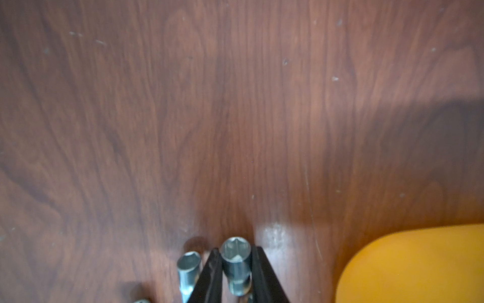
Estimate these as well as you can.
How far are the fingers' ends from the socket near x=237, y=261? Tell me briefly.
About 0.011 m straight-line.
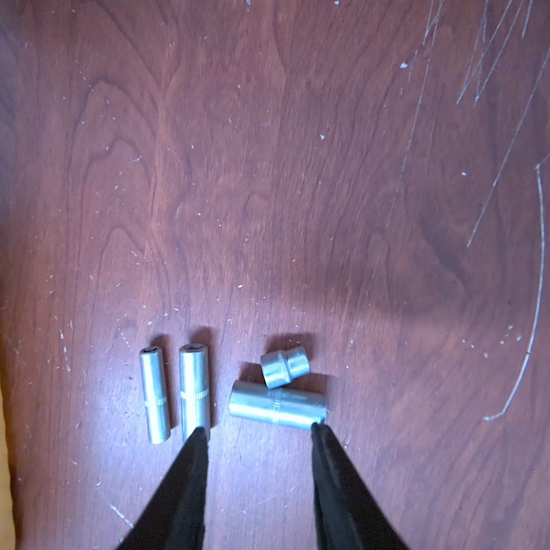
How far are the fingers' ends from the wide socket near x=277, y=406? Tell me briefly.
About 0.054 m straight-line.
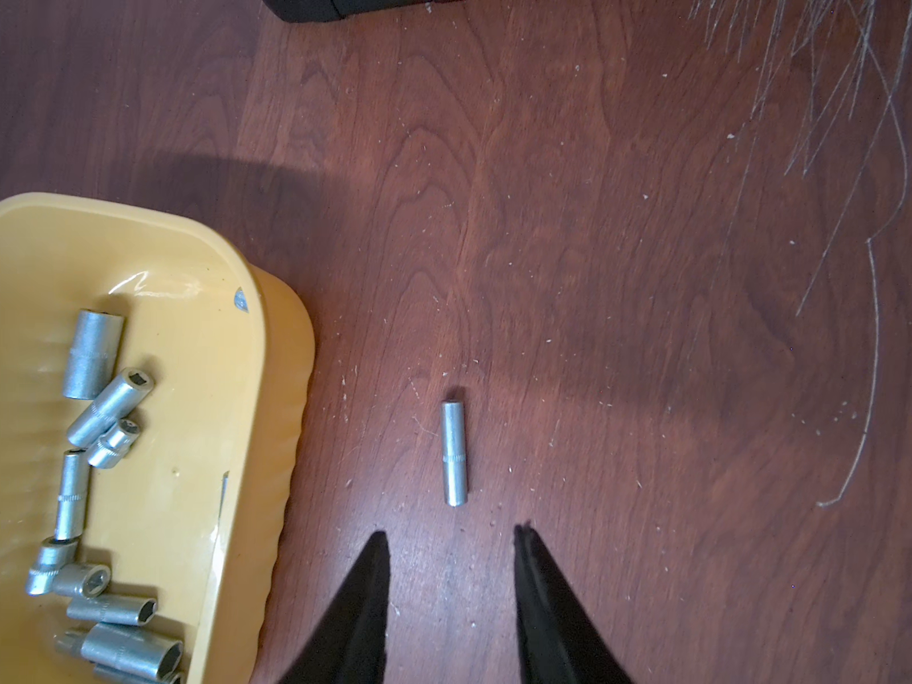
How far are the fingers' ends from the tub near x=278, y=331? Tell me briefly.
About 0.111 m straight-line.
